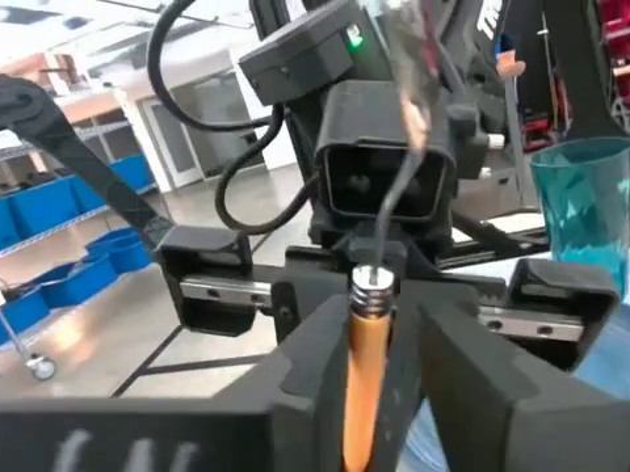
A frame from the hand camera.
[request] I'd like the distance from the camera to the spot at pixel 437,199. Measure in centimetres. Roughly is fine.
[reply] 16 centimetres
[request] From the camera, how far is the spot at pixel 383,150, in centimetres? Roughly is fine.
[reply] 15 centimetres
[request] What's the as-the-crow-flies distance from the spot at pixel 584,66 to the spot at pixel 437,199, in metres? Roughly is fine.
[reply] 0.39 metres
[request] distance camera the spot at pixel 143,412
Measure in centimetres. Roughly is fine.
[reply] 4 centimetres
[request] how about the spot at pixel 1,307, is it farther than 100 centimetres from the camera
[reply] yes
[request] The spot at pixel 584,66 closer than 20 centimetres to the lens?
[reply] no
